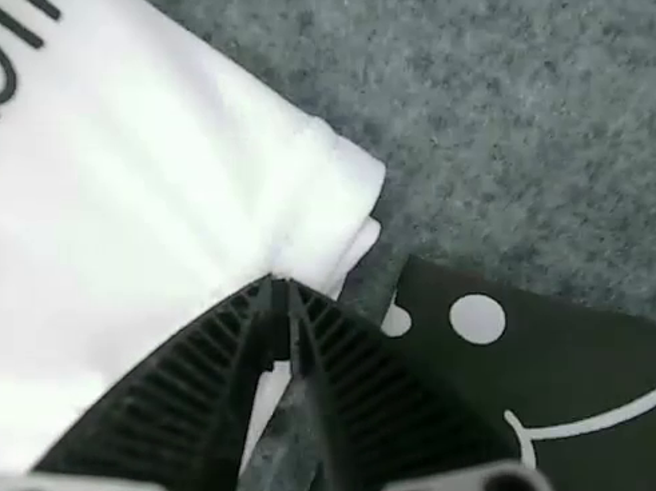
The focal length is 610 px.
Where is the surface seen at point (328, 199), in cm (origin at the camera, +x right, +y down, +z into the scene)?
(0.0, -0.9, 11.7)

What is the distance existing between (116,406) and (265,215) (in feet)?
0.141

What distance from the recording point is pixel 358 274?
13.4 cm

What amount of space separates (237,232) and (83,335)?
3.7cm

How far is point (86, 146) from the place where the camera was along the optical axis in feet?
0.365

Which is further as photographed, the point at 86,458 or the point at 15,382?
the point at 15,382

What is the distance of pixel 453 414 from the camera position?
0.310ft

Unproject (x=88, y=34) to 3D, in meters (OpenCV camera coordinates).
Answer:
(-0.042, -0.037, 0.105)

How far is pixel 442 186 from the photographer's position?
0.422 feet

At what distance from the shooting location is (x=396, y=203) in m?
0.129

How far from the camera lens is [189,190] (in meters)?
0.116

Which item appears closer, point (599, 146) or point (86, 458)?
point (86, 458)

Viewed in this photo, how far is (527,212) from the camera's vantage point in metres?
0.132

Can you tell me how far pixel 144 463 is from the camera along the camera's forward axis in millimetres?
84

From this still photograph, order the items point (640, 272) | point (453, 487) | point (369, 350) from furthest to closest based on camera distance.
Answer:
1. point (640, 272)
2. point (369, 350)
3. point (453, 487)

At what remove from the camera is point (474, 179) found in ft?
0.423

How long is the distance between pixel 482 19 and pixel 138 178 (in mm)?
74

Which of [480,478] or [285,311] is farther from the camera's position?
[285,311]

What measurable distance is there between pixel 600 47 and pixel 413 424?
85mm

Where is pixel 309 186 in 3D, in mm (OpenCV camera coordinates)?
(-4, -11, 116)

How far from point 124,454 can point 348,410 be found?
1.29 inches

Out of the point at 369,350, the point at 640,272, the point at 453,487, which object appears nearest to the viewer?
the point at 453,487

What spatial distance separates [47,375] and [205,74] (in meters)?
0.068
